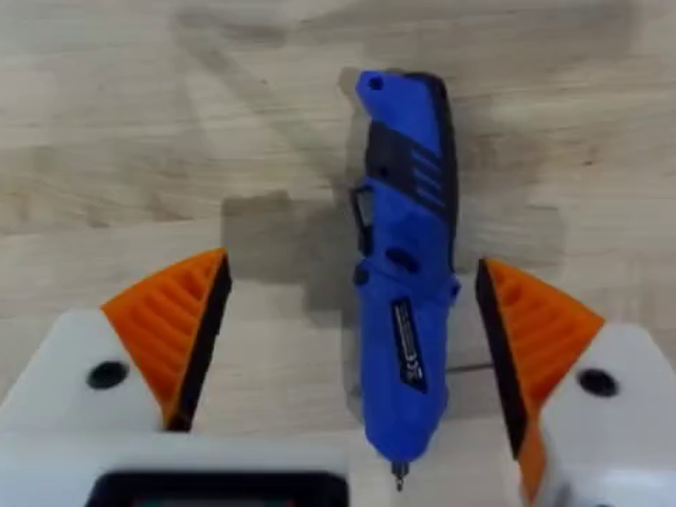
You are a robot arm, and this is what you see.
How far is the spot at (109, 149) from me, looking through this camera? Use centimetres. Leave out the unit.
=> 28
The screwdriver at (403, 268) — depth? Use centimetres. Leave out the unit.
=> 26
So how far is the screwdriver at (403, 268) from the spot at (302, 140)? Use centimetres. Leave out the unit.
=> 9
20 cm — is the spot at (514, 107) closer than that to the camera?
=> No.
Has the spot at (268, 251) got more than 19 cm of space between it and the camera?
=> Yes.
